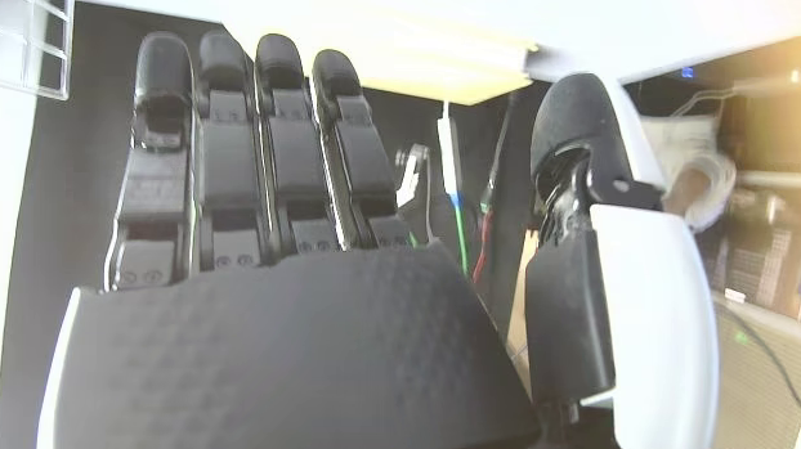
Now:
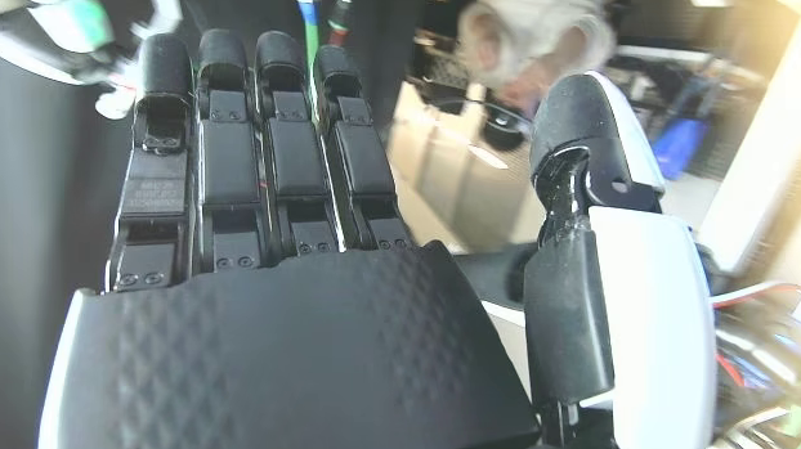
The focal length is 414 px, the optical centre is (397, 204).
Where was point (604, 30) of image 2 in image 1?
[724, 165]
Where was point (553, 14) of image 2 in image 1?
[664, 156]
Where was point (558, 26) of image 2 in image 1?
[672, 166]
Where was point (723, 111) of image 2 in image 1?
out of view
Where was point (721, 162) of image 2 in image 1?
out of view
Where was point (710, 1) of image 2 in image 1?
out of view
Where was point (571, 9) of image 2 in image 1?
[683, 150]
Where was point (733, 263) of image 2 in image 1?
out of view
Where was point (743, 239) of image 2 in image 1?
out of view
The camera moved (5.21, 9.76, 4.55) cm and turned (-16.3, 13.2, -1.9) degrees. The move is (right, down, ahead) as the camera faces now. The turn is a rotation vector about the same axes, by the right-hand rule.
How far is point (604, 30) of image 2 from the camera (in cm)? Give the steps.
Same point in image 1: (724, 165)
Lens distortion: too large to triangulate
Depth ≈ 125.4 cm
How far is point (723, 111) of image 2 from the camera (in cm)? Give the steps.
Same point in image 1: out of view, so can't triangulate
Depth ≈ 140.5 cm
